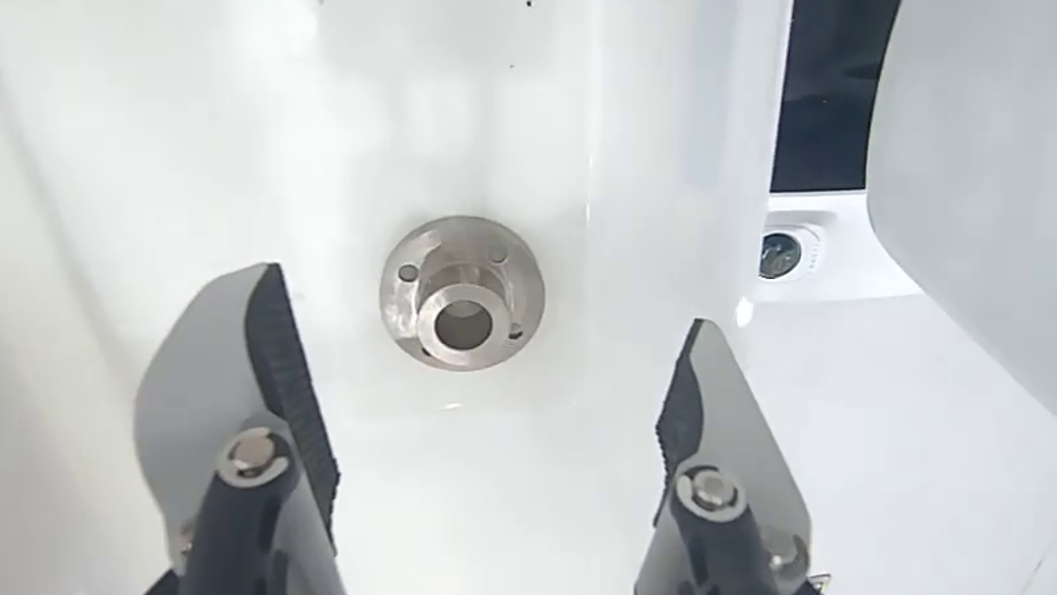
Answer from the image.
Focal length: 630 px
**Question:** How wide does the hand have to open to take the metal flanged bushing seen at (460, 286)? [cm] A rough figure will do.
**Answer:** 5

